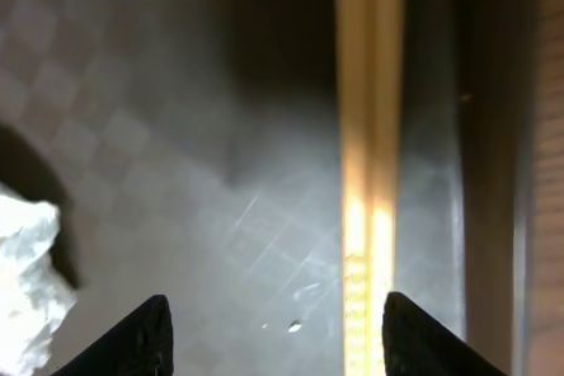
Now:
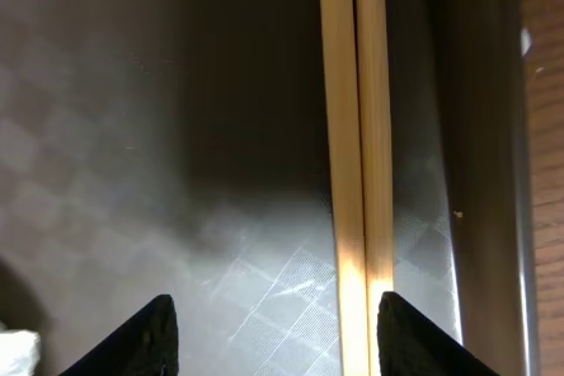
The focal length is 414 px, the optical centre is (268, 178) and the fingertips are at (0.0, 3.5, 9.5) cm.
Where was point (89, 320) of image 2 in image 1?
[105, 203]
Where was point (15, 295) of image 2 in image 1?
[38, 173]
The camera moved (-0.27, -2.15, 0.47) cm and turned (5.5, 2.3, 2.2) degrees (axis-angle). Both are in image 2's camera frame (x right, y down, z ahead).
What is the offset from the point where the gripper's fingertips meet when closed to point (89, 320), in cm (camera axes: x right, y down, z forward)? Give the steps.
Same point in image 1: (105, 203)
Lens distortion: small
With the camera's turn undone = (105, 203) rotated by (-5.5, -2.3, -2.2) degrees = (85, 251)
Parallax in y = 251 - 320 = -69 px
Pixels from centre = 251 - 178 = 73 px
Depth = (focal length * move down - pixels from centre * move ahead) / parallax = (414 * (-2.15) - 73 * 0.47) / (-69) = (-890.1 - 34.31) / (-69) = -924.41 / (-69) = 13.4 cm
Right of the camera = (x - centre x) * depth / focal length = (89 - 268) * 13.4 / 414 = -5.8 cm
Down from the camera = (y - centre y) * depth / focal length = (320 - 178) * 13.4 / 414 = 4.6 cm
From the fingertips = (right, down, depth) - fingertips = (-5.8, 4.6, 13.4) - (0.0, 3.5, 9.5) = (-5.8, 1.1, 3.9) cm
Between the fingers? no
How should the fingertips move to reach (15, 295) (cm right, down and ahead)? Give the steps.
Same point in image 1: (38, 173)
Lens distortion: small
With the camera's turn undone = (38, 173) rotated by (-5.5, -2.3, -2.2) degrees = (15, 223)
Parallax in y = 223 - 295 = -72 px
Pixels from centre = 223 - 178 = 45 px
Depth = (focal length * move down - pixels from centre * move ahead) / parallax = (414 * (-2.15) - 45 * 0.47) / (-72) = (-890.1 - 21.15) / (-72) = -911.25 / (-72) = 12.7 cm
Right of the camera = (x - centre x) * depth / focal length = (15 - 268) * 12.7 / 414 = -7.8 cm
Down from the camera = (y - centre y) * depth / focal length = (295 - 178) * 12.7 / 414 = 3.6 cm
From the fingertips = (right, down, depth) - fingertips = (-7.8, 3.6, 12.7) - (0.0, 3.5, 9.5) = (-7.8, 0.1, 3.2) cm
Between the fingers? no
